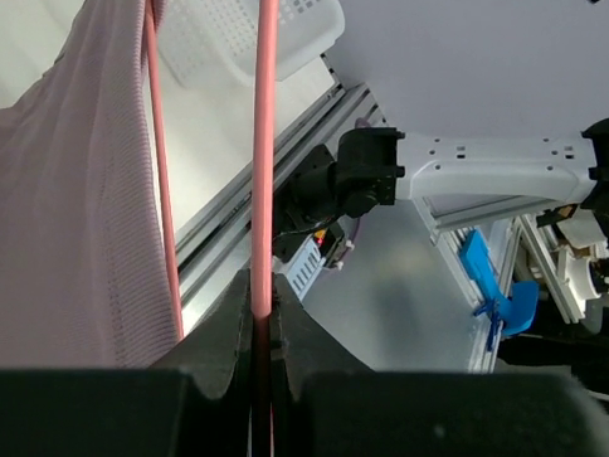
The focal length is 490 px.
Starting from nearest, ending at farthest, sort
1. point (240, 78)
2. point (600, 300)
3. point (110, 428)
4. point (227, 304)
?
point (110, 428), point (227, 304), point (240, 78), point (600, 300)

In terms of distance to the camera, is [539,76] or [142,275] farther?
[539,76]

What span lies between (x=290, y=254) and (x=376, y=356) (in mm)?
212

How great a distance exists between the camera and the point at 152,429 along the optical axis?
0.103 feet

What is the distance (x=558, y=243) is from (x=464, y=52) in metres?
0.852

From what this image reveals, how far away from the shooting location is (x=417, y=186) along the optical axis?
531mm

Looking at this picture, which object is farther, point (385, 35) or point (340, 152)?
point (385, 35)

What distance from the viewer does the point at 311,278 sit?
62.0 centimetres

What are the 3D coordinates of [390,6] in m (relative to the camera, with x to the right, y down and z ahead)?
(0.132, -0.340, 0.747)

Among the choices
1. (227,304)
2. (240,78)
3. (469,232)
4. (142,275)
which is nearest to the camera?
(227,304)

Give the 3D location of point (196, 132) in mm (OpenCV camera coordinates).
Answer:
(-119, -106, 533)

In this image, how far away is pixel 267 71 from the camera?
100mm

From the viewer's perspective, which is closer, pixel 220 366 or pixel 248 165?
pixel 220 366

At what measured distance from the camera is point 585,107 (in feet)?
2.366

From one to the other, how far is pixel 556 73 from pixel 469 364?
506 millimetres

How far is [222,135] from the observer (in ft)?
1.842

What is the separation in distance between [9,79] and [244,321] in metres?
0.396

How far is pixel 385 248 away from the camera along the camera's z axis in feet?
2.543

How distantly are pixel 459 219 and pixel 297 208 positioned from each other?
1.332 feet

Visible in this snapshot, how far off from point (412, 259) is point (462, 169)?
0.336 m

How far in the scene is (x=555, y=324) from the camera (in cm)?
149.7

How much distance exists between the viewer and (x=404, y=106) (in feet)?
2.746

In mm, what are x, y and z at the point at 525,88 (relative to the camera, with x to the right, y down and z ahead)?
(326, -207, 739)
